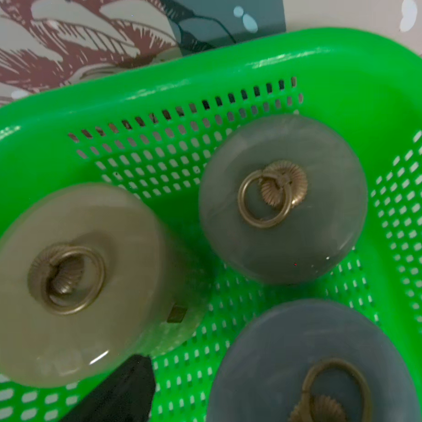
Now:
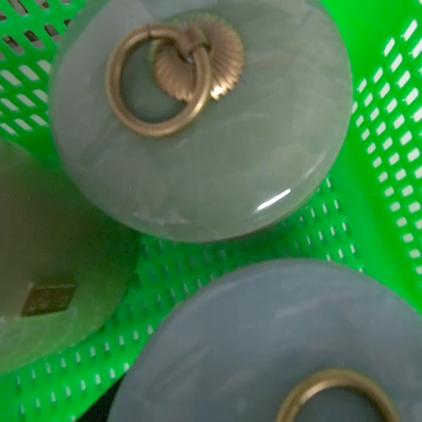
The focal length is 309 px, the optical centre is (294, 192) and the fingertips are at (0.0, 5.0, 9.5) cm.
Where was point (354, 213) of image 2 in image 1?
[371, 270]
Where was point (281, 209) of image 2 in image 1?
[323, 266]
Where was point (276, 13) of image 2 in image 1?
[325, 162]
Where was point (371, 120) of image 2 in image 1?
[385, 205]
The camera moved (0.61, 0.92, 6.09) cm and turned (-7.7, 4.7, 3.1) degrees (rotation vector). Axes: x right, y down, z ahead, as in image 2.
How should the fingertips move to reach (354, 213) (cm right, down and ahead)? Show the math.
In image 1: (371, 270)
Lens distortion: small, but non-square pixels can throw off triangulation
Depth ≈ 16.0 cm
Right of the camera = (x - centre x) × depth / focal length = (354 - 294) × 16.0 / 309 = 3.1 cm
Down from the camera = (y - centre y) × depth / focal length = (213 - 192) × 16.0 / 309 = 1.1 cm
From the fingertips = (right, down, depth) - fingertips = (3.1, 1.1, 16.0) - (0.0, 5.0, 9.5) = (3.1, -3.9, 6.5) cm
If I closed now, would that point be between the fingertips? no
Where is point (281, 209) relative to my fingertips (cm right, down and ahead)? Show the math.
In image 1: (323, 266)
Lens distortion: small
Corrected for the turn = (323, 266) rotated by (7.7, -4.7, -3.1) degrees = (300, 222)
Shift in x = 300 - 281 = 19 px
Pixels from centre = 300 - 294 = 6 px
Depth = (focal length × move right - pixels from centre × move ahead) / shift = (309 × 0.61 - 6 × 6.09) / 19 = (188.49 - 36.54) / 19 = 151.95 / 19 = 8.0 cm
Right of the camera = (x - centre x) × depth / focal length = (281 - 294) × 8.0 / 309 = -0.3 cm
Down from the camera = (y - centre y) × depth / focal length = (209 - 192) × 8.0 / 309 = 0.4 cm
From the fingertips = (right, down, depth) - fingertips = (-0.3, 0.4, 8.0) - (0.0, 5.0, 9.5) = (-0.3, -4.6, -1.5) cm
If I closed now, would that point be between the fingertips? no
